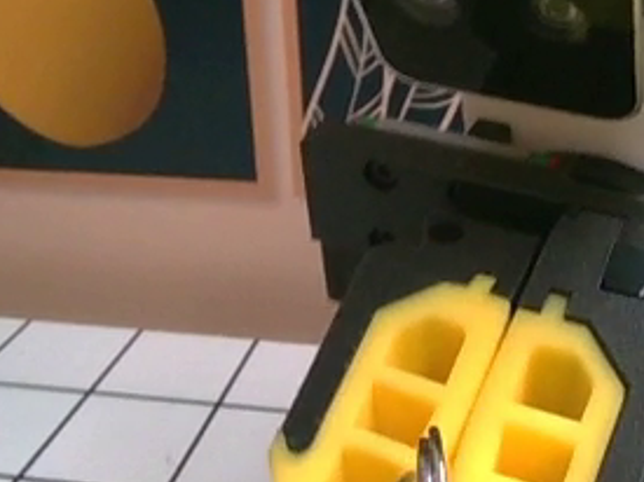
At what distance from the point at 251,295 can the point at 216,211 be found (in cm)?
8.0

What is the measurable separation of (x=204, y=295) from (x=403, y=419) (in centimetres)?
70.6

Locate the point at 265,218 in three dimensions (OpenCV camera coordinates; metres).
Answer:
(-0.045, -0.018, 0.794)

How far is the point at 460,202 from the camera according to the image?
158 mm

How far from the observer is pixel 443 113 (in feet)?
2.35

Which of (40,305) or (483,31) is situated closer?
(483,31)

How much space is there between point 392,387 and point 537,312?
2.4 centimetres

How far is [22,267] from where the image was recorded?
87.2 centimetres

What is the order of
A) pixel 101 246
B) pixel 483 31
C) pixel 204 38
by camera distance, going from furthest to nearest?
pixel 101 246
pixel 204 38
pixel 483 31

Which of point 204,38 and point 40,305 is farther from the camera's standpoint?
point 40,305

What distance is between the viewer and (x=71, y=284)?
34.05 inches

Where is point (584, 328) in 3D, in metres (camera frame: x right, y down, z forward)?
(0.039, 0.013, 0.133)

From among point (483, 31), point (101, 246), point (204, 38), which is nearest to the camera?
point (483, 31)

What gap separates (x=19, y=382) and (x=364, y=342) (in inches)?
24.89

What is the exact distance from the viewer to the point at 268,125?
2.496ft

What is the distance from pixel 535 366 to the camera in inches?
5.26

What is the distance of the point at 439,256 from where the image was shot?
5.85 inches

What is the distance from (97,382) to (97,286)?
16.0 centimetres

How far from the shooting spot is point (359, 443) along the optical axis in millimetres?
132

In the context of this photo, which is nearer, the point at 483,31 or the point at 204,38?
the point at 483,31

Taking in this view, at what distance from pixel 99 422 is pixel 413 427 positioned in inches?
22.32

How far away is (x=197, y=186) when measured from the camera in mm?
798

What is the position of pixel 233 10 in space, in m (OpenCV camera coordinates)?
(-0.067, -0.177, 0.731)
